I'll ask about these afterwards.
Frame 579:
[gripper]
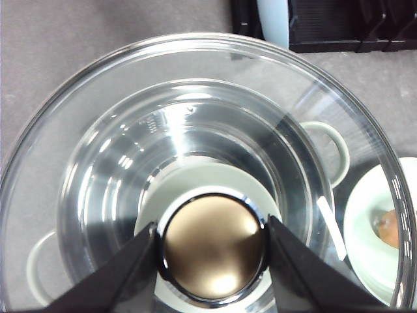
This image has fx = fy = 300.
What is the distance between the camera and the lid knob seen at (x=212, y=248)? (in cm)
About 11.5cm.
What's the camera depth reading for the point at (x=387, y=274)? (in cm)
About 39.9cm.
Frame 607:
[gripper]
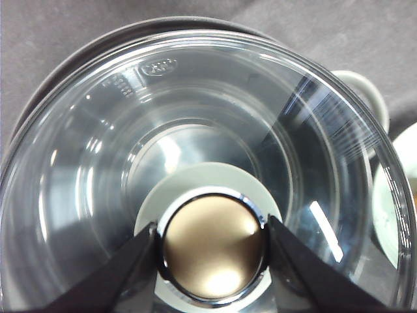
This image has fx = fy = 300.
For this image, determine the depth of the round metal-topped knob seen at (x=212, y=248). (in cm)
About 11.6cm.
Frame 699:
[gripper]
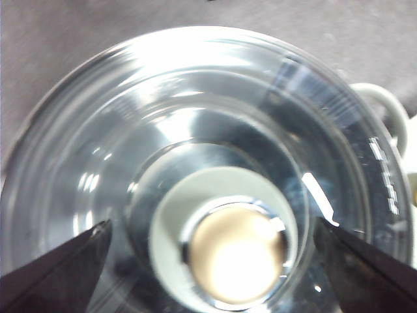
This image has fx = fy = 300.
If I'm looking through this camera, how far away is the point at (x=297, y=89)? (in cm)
About 19.6cm.
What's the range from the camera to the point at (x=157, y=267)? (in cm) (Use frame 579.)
About 11.3cm.
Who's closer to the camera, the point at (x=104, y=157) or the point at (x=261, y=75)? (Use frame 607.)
The point at (x=261, y=75).
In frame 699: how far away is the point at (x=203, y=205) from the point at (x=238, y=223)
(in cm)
About 1.7cm.
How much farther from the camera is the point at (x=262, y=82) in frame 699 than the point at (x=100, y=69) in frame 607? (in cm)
2.8cm.
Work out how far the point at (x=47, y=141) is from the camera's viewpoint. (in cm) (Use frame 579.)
About 18.2cm.
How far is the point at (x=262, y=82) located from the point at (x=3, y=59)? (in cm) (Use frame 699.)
About 26.6cm.
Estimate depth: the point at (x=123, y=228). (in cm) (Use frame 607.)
About 27.4cm.
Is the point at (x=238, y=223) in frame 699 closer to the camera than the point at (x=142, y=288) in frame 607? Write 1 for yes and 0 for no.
0
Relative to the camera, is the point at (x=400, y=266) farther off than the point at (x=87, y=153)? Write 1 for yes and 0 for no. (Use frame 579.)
0
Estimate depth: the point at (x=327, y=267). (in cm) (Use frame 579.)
About 8.8cm.
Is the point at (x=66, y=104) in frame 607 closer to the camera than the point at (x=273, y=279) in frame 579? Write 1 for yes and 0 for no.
0
